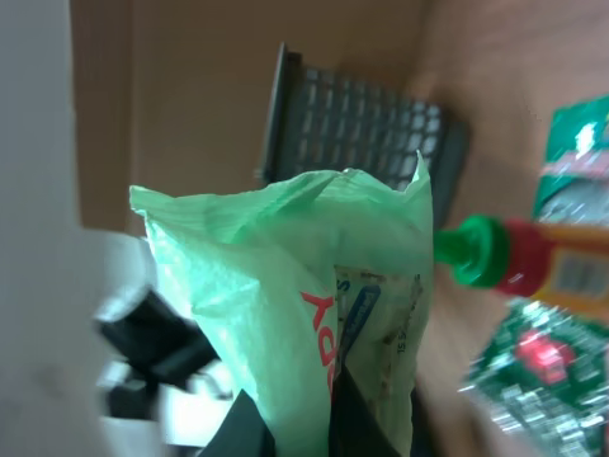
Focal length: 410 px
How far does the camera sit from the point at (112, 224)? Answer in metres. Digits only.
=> 1.015
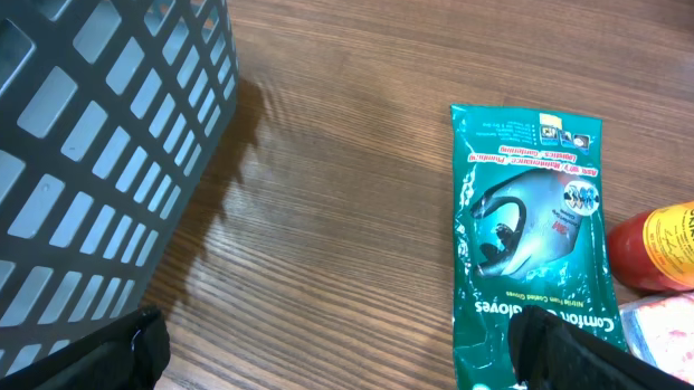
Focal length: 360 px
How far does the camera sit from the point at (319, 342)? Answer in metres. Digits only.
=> 0.284
